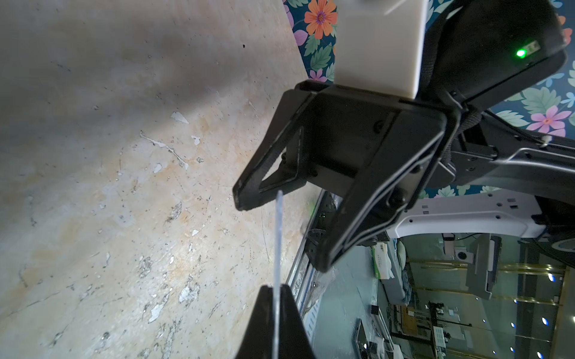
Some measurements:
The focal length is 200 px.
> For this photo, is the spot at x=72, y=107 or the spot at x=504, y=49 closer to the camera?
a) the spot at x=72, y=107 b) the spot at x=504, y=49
b)
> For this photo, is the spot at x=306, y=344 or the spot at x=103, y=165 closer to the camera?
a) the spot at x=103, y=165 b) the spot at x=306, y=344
b)
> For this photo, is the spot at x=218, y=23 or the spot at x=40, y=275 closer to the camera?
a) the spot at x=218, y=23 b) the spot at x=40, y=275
b)
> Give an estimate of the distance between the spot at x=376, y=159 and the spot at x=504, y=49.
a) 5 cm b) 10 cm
b)
